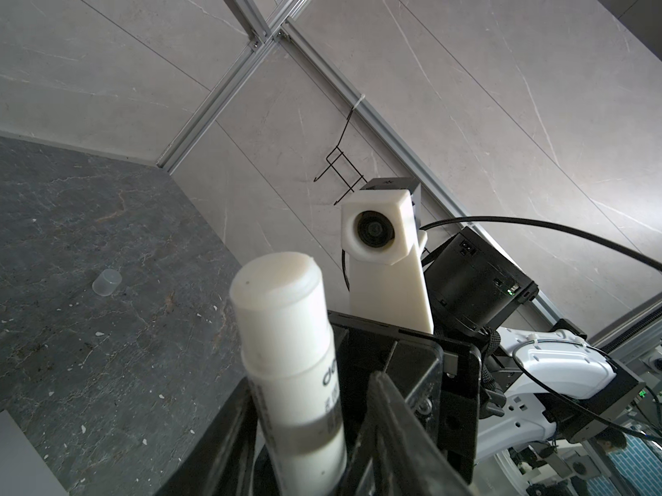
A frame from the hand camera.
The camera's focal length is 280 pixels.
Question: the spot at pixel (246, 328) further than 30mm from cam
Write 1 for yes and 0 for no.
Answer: 1

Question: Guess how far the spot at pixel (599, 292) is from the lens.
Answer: 64.2cm

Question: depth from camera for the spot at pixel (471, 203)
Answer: 66.0cm

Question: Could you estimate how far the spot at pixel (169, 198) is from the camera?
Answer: 63.8cm

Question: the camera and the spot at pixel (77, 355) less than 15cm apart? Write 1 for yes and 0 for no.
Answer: 0

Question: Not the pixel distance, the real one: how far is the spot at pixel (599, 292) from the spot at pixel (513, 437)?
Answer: 45.0cm

